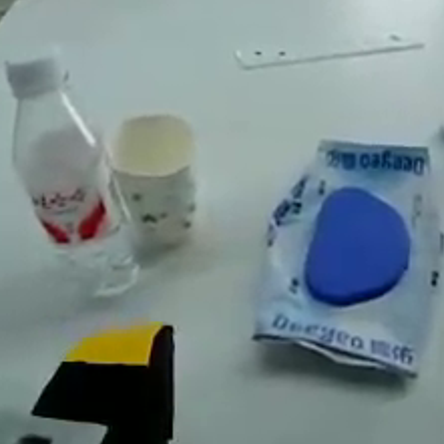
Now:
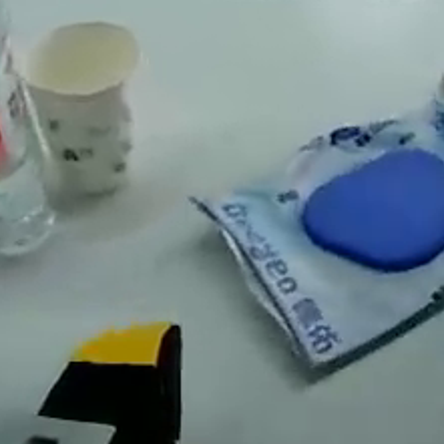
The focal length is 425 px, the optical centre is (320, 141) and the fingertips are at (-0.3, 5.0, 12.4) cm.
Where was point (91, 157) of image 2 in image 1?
[164, 219]
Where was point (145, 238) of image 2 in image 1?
[210, 276]
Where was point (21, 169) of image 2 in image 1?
[117, 232]
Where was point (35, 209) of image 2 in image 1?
[125, 261]
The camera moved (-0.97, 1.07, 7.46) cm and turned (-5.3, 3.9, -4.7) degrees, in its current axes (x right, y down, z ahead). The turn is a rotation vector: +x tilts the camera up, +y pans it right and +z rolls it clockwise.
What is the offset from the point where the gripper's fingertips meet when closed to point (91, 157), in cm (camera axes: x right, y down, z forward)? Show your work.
In image 1: (164, 219)
Lens distortion: too large to triangulate
Estimated depth ~ 19.7 cm
Right of the camera ~ -11.9 cm
Down from the camera ~ 0.9 cm
From the fingertips = (right, down, depth) - fingertips = (-11.9, 0.9, 19.7) - (-0.3, 5.0, 12.4) = (-11.6, -4.1, 7.3) cm
Is that point where the fingertips would close? no
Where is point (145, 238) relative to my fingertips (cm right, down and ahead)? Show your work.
In image 1: (210, 276)
Lens distortion: too large to triangulate
Estimated depth ~ 20.5 cm
Right of the camera ~ -9.2 cm
Down from the camera ~ 5.1 cm
From the fingertips = (right, down, depth) - fingertips = (-9.2, 5.1, 20.5) - (-0.3, 5.0, 12.4) = (-8.9, 0.1, 8.1) cm
Is that point where the fingertips would close? no
